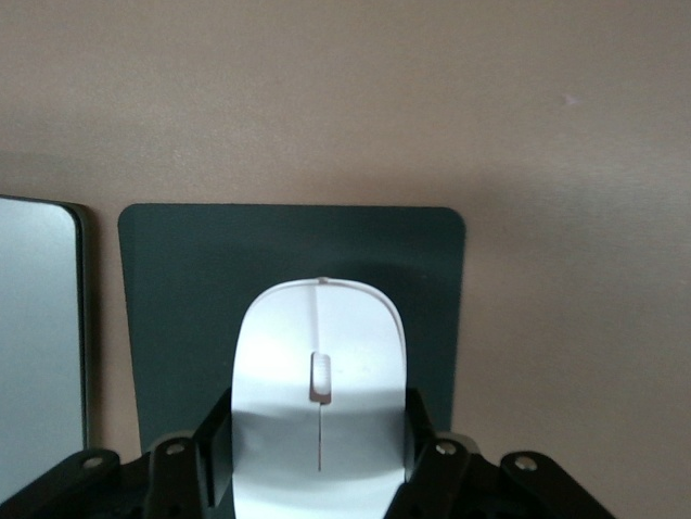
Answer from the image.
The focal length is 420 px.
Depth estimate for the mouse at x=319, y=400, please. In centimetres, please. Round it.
Estimated at 13cm.
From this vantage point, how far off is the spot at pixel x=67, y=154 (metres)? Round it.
0.19m or so.
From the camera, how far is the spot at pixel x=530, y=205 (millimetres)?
Somewhere near 190mm.
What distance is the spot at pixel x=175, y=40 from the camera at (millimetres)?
Depth: 180mm.
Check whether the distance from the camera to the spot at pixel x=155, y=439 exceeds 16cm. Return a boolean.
True
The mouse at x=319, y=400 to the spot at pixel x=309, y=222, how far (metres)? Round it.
Approximately 0.09m.
